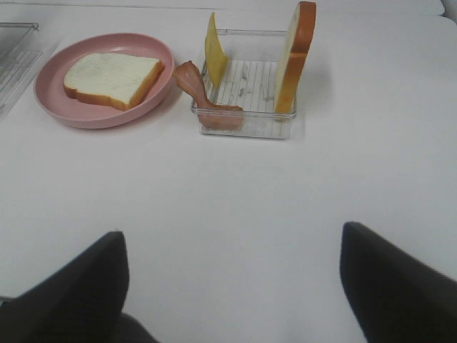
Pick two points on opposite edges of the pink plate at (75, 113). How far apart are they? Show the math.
Physical span ≈ 19.9 cm
Opposite edges: (36, 98), (173, 64)
Span in the image = √((173 - 36)² + (98 - 64)²) = 141 px
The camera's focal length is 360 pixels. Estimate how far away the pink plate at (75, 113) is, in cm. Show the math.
Depth = focal length · physical span / span in the image = 360 · 19.9 / 141 = 50.8 cm
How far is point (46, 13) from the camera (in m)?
0.706
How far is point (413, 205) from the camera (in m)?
0.397
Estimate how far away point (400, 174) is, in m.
0.425
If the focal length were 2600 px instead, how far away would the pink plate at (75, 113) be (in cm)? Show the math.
Depth = focal length · physical span / span in the image = 2600 · 19.9 / 141 = 367.0 cm
